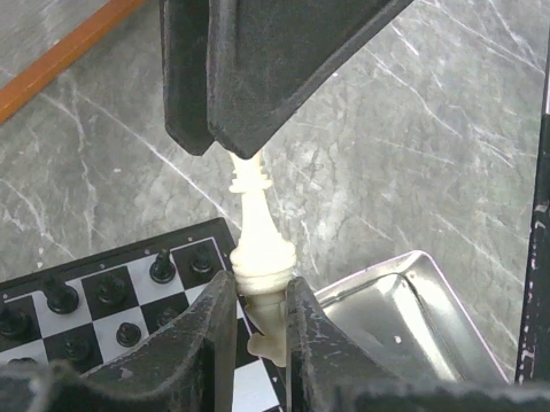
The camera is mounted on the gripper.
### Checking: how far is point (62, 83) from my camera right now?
43 centimetres

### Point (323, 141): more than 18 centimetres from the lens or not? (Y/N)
Y

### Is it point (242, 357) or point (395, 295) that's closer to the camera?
point (242, 357)

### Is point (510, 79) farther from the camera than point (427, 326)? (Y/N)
Y

